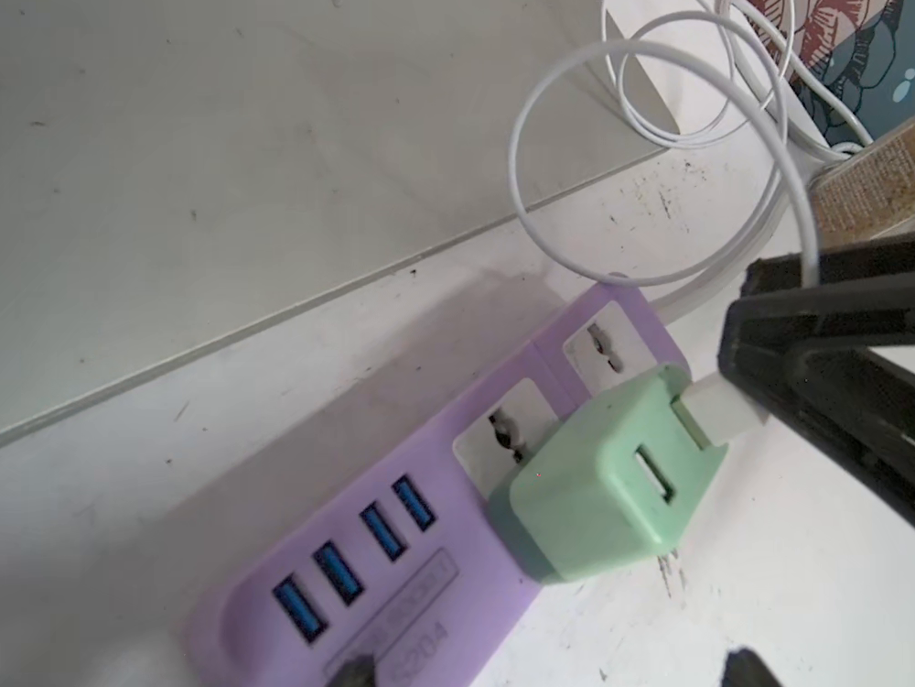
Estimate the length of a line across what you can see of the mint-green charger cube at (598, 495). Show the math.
Physical size ≈ 5.2 cm
Edge pixels: (513, 553), (691, 434)
Size in pixels = √((691 - 513)² + (553 - 434)²) = 214 px
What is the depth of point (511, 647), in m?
0.174
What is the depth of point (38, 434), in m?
0.130
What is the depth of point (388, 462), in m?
0.142
